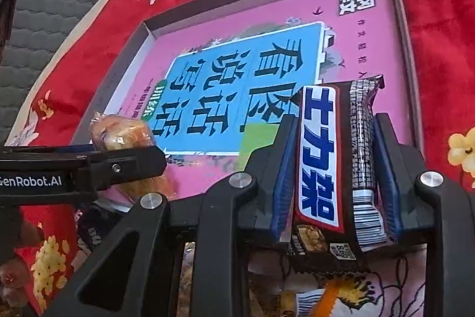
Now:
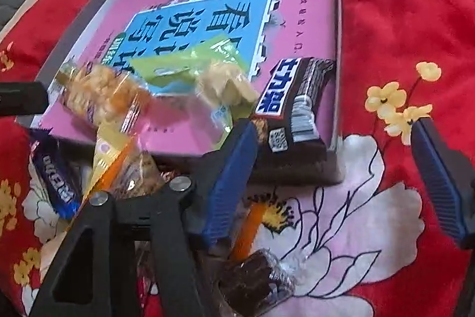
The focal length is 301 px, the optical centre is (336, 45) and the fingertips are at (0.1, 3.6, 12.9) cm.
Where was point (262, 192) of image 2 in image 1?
[339, 270]
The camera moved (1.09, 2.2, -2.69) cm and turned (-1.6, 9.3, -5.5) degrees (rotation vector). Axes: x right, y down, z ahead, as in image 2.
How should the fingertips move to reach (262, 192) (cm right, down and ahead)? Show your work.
In image 1: (339, 270)
Lens distortion: too large to triangulate
Depth ≈ 13.8 cm
Right of the camera ≈ -3.8 cm
Down from the camera ≈ 7.5 cm
Offset = (right, down, depth) - fingertips = (-3.8, 7.5, 13.8) - (0.1, 3.6, 12.9) = (-3.9, 3.9, 0.9) cm
Is that point where the fingertips would close? no
